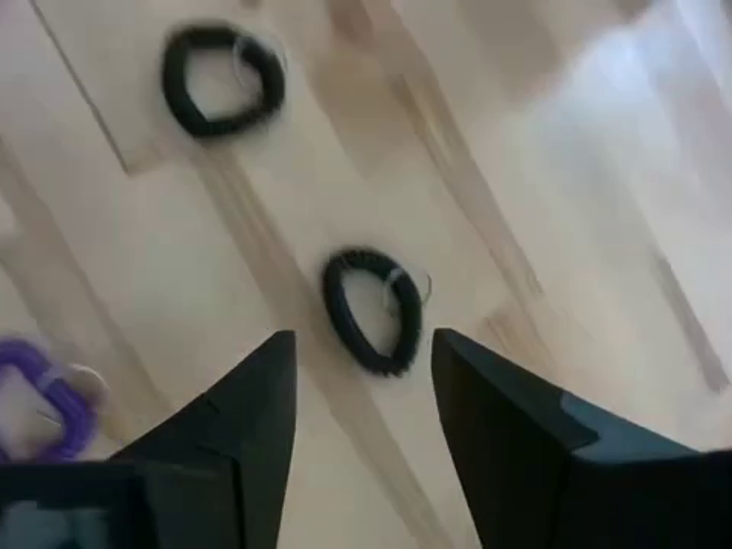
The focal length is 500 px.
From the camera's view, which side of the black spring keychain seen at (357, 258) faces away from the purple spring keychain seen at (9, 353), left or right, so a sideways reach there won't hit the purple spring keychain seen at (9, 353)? right
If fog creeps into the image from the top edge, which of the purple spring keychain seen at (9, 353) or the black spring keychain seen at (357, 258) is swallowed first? the black spring keychain
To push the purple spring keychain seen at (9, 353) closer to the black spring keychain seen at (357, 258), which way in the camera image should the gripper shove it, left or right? right
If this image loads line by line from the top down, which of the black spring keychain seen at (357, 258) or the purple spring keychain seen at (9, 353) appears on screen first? the black spring keychain
